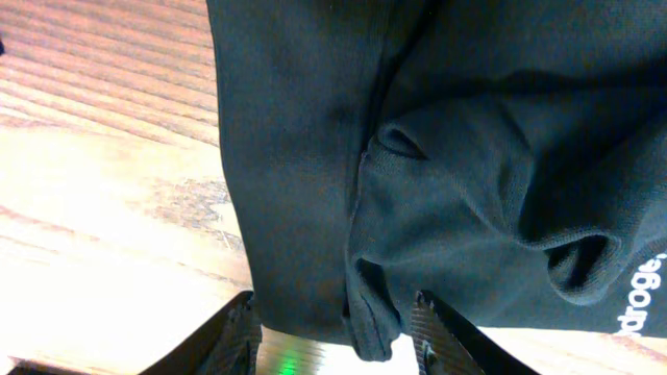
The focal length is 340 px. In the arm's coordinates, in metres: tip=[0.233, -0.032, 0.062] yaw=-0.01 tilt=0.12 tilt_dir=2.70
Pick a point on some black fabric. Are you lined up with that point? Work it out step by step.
Black fabric: pixel (443, 128)
Where the gripper would land: (348, 210)
Offset right in the picture ≈ 0.036 m
Offset up in the picture ≈ 0.039 m
Picture right, in the arm's axes = (cos(yaw), sin(yaw)) = (cos(-0.01), sin(-0.01)) = (1.000, -0.010)
Picture up, in the arm's axes = (-sin(yaw), cos(yaw)) = (0.010, 1.000)
Move = offset right × picture right + offset up × picture up = 0.036 × (1.000, -0.010) + 0.039 × (0.010, 1.000) = (0.036, 0.039) m
Goal = tip + move = (0.233, -0.032) + (0.036, 0.039) = (0.269, 0.007) m
Length of the move = √(0.036² + 0.039²) = 0.053 m
Lined up (within 0.02 m)? 0.053 ≥ 0.02, so no
